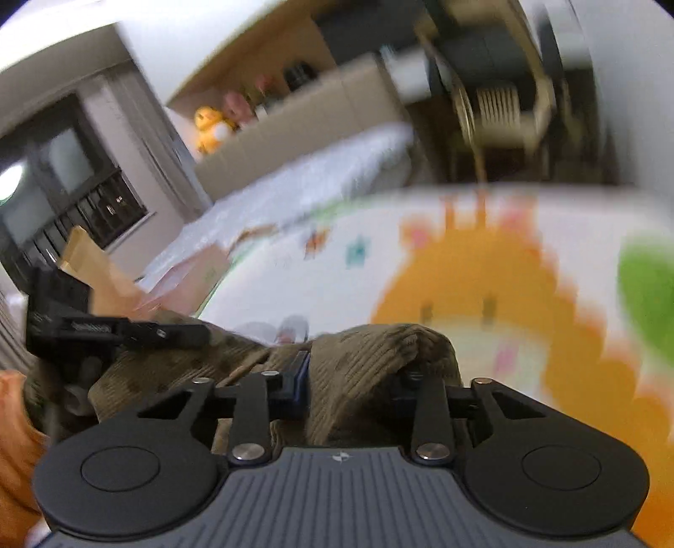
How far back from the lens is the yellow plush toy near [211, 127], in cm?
189.7 centimeters.
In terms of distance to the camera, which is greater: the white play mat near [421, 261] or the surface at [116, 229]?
The surface at [116, 229].
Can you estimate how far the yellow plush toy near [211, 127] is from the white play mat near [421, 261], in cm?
217.1 centimeters.
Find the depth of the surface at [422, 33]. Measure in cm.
84.2 centimeters.
